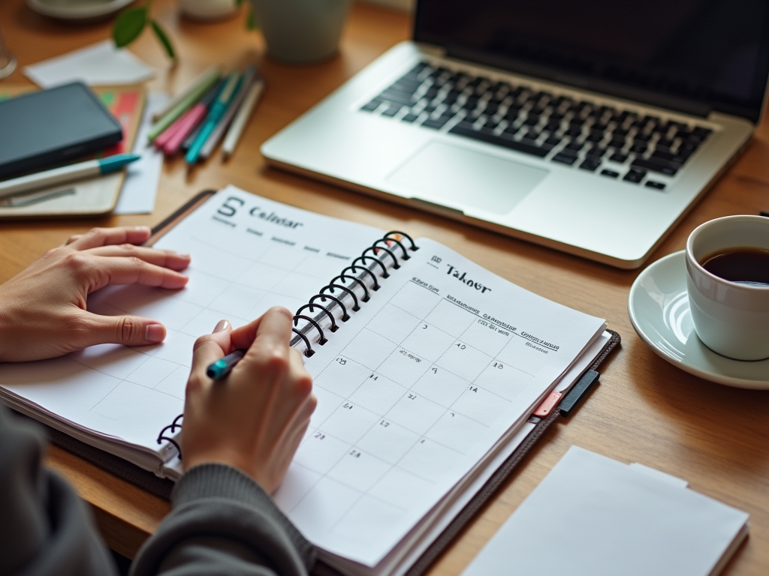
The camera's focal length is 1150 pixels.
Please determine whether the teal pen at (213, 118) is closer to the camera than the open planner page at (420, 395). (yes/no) no
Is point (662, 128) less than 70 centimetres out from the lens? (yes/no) no
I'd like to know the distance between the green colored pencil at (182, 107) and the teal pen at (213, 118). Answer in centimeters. 3.8 centimetres
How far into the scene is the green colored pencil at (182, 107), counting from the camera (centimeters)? 107.4 centimetres
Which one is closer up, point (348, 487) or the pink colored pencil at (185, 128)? point (348, 487)
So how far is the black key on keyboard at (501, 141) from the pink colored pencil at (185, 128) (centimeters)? 28.8 centimetres
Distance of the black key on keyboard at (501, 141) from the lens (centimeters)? 98.8 centimetres
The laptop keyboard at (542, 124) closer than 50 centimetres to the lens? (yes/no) no
